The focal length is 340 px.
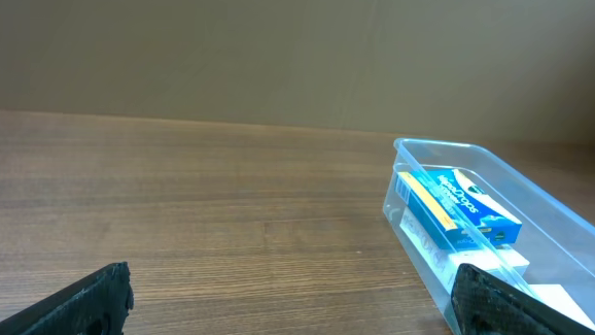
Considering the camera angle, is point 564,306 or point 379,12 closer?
point 564,306

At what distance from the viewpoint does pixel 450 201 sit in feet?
1.059

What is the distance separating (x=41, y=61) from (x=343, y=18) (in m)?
0.470

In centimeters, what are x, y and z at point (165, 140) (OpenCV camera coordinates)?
(-20.5, -4.2, 51.3)

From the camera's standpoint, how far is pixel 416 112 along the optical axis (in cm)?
67.3

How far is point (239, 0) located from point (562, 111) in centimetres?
73.9

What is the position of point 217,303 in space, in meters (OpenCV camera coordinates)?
(-0.068, 0.116, 0.287)

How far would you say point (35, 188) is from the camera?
373mm

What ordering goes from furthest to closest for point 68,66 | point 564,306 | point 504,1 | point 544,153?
point 544,153
point 504,1
point 68,66
point 564,306

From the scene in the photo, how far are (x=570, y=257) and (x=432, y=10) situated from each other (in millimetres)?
432

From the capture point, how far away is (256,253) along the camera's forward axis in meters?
0.346

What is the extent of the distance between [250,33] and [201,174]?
0.797 ft

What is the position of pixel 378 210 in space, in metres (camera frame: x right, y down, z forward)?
(0.107, 0.057, 0.446)

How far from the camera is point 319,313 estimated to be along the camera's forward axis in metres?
0.296

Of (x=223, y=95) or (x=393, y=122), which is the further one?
(x=393, y=122)

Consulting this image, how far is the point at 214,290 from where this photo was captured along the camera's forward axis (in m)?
0.299

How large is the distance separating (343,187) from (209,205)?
0.626 feet

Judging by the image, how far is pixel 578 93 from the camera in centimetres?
72.9

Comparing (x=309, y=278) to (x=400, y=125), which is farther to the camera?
(x=400, y=125)

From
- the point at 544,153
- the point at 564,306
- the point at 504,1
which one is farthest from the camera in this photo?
the point at 544,153

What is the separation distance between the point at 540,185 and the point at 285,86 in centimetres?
49.0

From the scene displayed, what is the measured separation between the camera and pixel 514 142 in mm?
765

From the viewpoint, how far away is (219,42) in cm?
52.8
